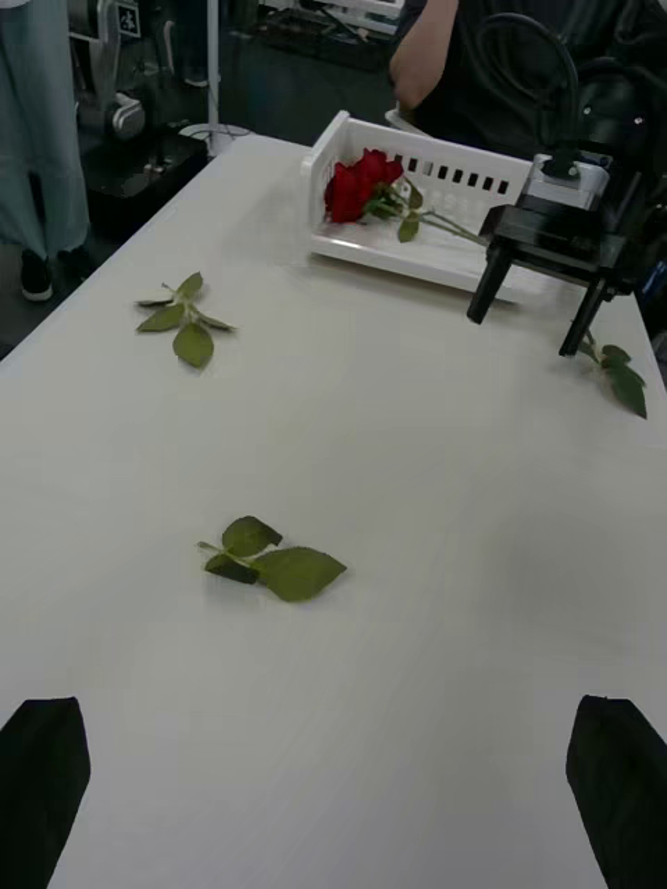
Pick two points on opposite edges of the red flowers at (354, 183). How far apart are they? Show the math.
True size ≈ 13.1 cm
Edge pixels: (326, 213), (384, 153)
Size in pixels = √((384 - 326)² + (213 - 153)²) = 83 px
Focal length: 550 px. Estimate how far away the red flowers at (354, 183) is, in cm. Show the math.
Distance = focal length × true size / size in pixels = 550 × 13.1 / 83 = 86.8 cm
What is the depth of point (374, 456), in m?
0.53
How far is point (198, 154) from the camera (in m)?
2.32
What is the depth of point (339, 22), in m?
3.98
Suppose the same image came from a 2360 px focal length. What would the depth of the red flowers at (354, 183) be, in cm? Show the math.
Distance = focal length × true size / size in pixels = 2360 × 13.1 / 83 = 372.5 cm
